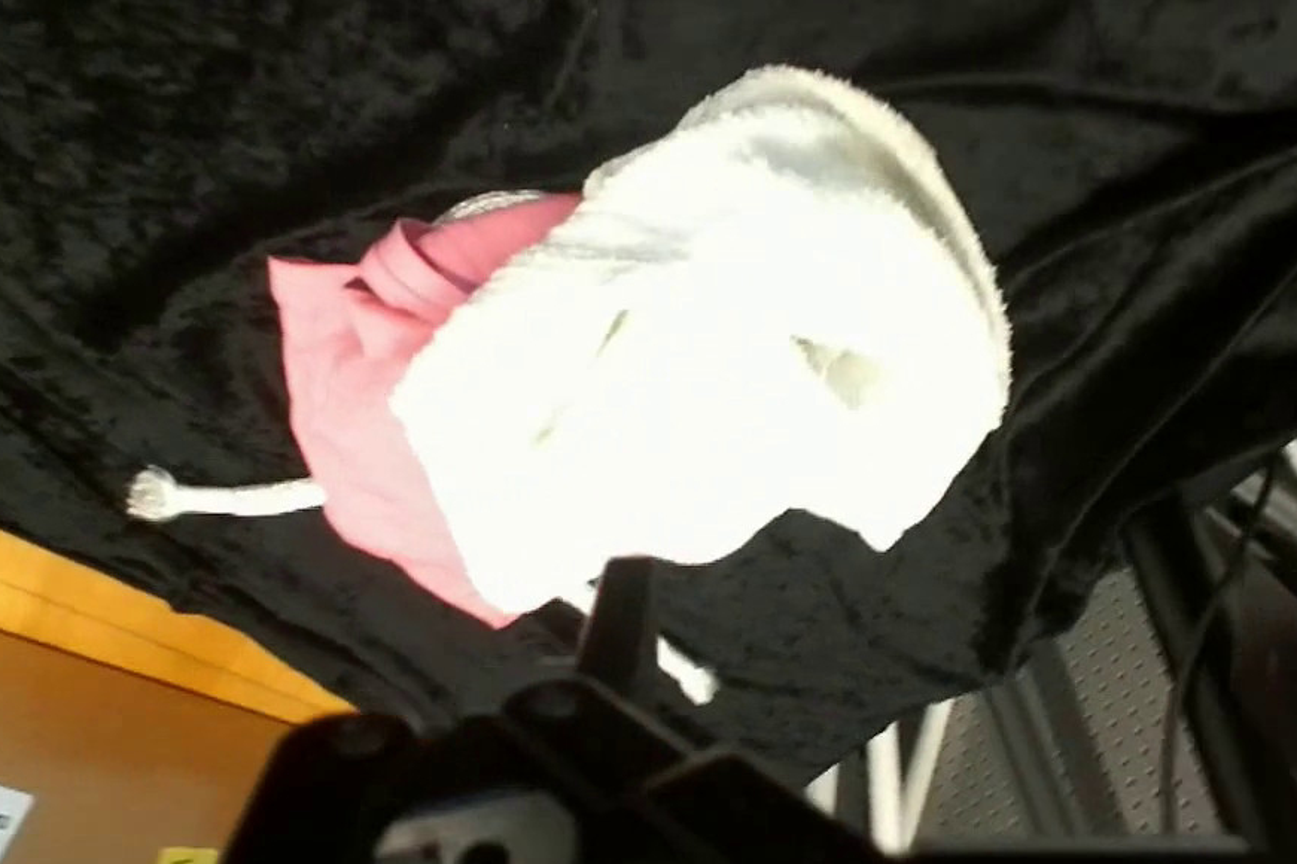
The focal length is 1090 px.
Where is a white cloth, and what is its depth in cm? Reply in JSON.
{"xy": [724, 361], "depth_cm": 34.4}
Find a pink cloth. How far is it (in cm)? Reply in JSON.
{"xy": [361, 326], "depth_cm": 39.9}
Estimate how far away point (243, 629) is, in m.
0.534
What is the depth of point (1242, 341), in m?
0.426
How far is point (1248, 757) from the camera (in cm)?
34.1
